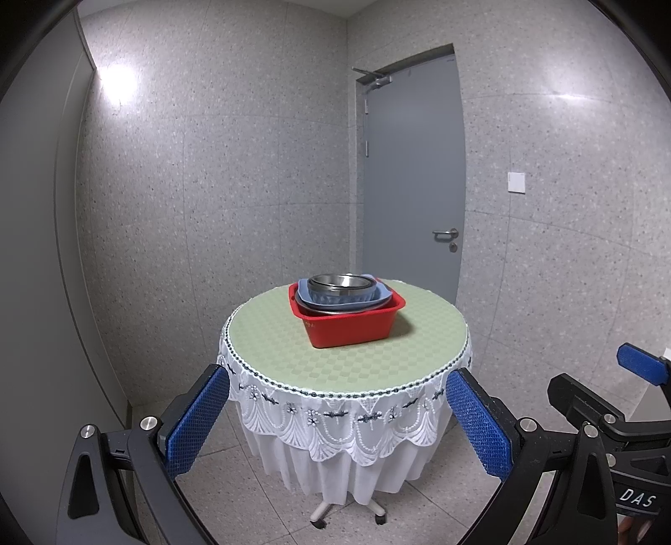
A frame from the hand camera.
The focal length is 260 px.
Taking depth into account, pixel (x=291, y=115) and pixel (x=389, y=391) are 170.7 cm apart.
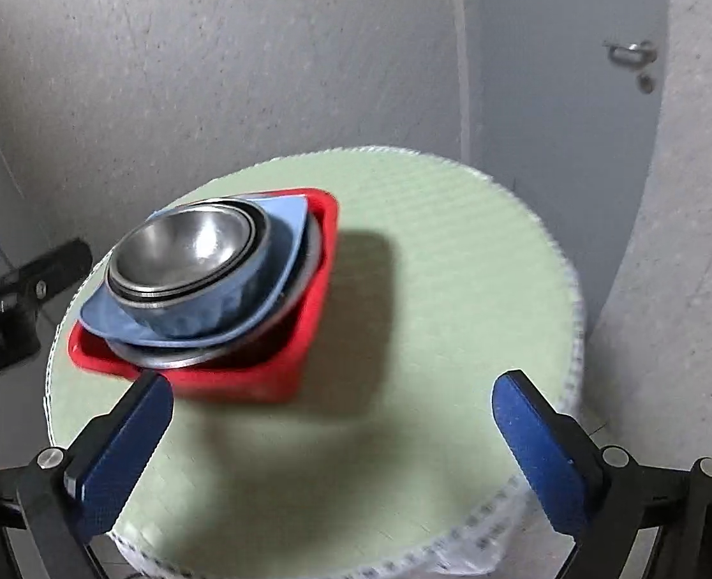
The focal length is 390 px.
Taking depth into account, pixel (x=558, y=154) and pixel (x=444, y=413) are 111.2 cm apart.
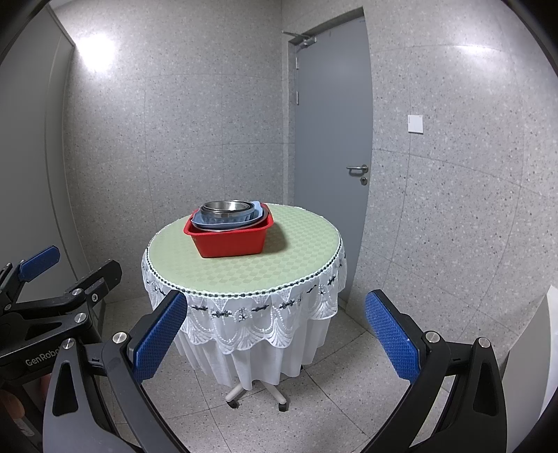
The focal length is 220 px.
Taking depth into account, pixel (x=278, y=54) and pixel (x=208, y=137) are 101.2 cm apart.
